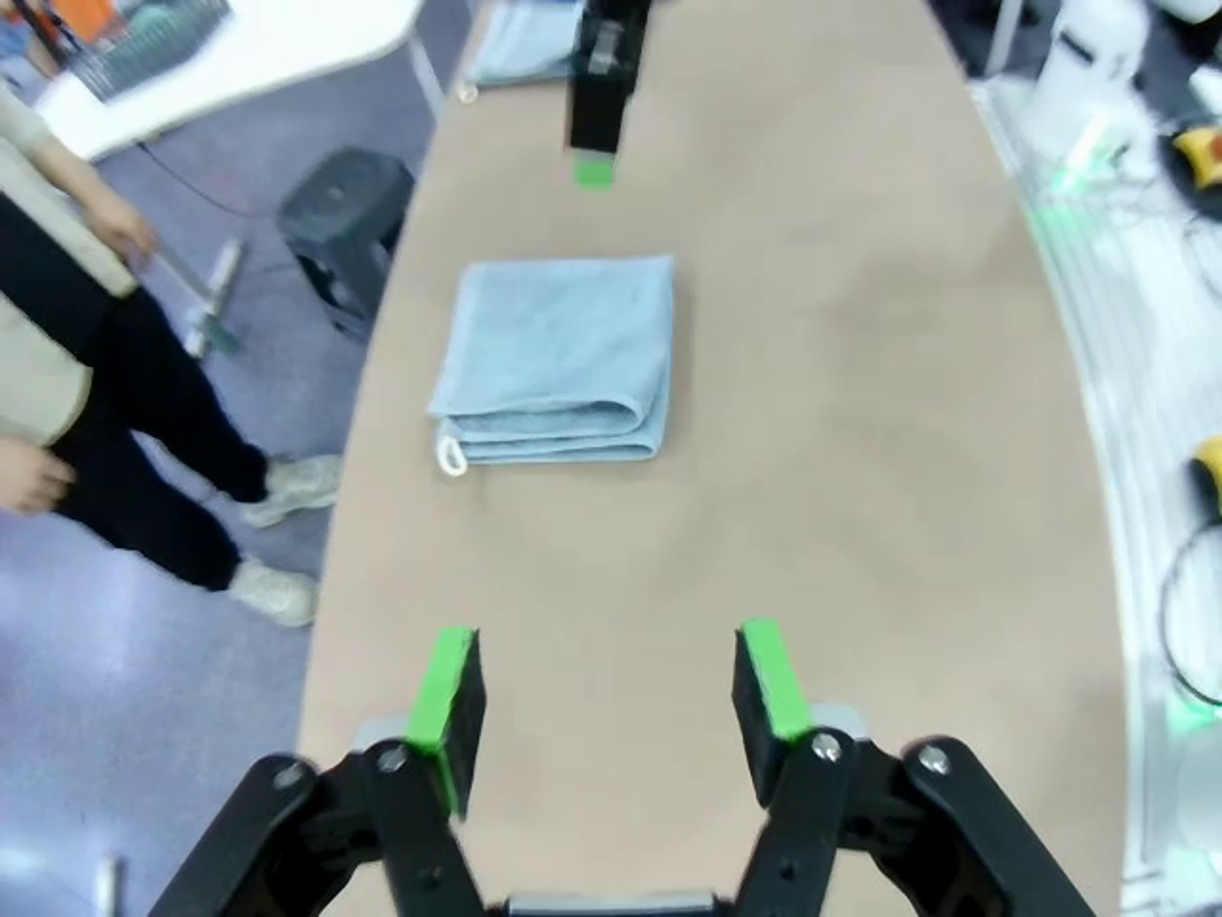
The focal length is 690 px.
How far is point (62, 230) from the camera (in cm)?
71.5
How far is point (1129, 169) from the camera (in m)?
0.645
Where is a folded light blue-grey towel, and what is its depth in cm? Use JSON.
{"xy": [558, 362], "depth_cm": 52.9}
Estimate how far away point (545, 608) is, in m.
0.466
